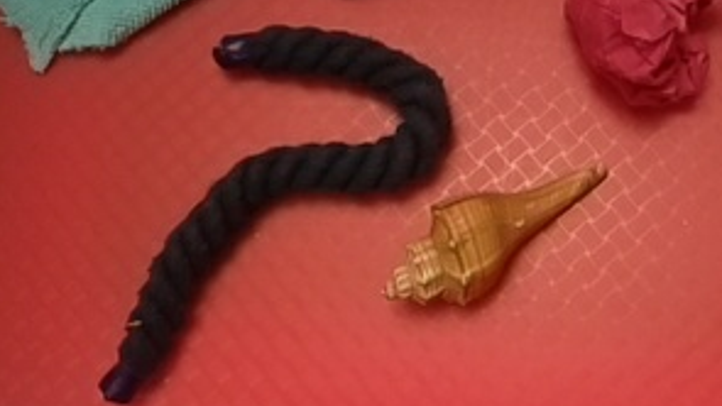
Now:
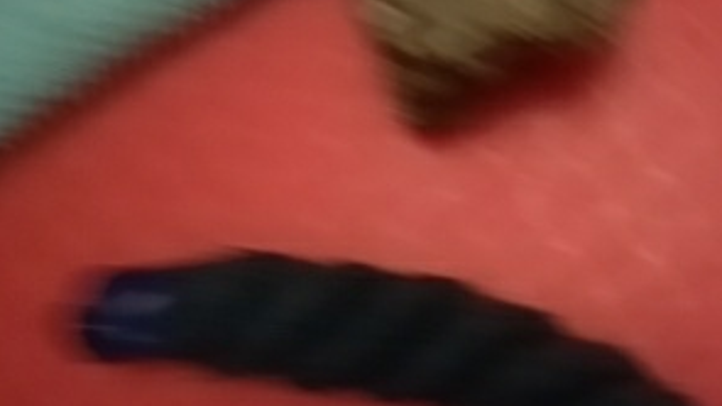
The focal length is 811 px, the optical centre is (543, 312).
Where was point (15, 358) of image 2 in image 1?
[186, 76]
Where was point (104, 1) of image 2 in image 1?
out of view
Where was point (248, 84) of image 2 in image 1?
out of view
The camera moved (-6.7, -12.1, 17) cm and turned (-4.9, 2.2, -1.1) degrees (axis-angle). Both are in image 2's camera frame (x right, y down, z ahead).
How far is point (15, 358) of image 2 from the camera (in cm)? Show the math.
Same point in image 1: (186, 76)
Lens distortion: too large to triangulate
Depth by eye ≈ 11.1 cm
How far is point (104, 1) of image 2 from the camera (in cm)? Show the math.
Same point in image 1: out of view, so can't triangulate
Depth by eye ≈ 10.4 cm
